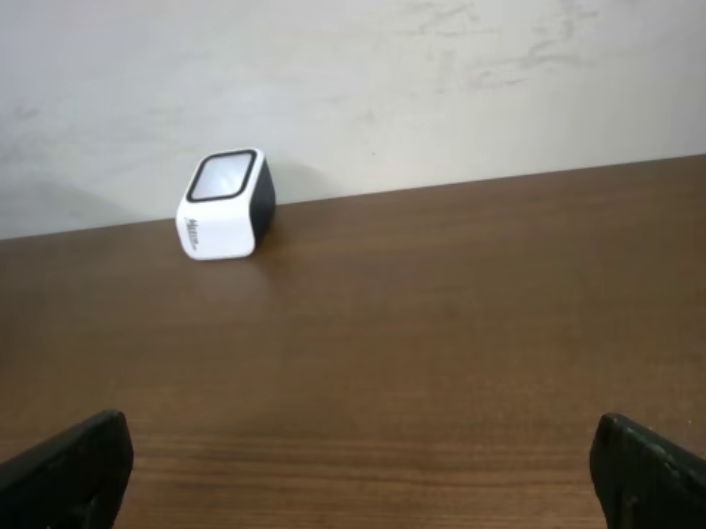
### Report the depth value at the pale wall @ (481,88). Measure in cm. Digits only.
54.4

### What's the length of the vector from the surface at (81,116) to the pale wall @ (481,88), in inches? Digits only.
20.3

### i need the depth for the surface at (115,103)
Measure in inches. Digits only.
24.3

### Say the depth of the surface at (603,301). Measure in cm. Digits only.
36.4

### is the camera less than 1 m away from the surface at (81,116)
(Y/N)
Y

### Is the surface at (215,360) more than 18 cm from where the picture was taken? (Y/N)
Y

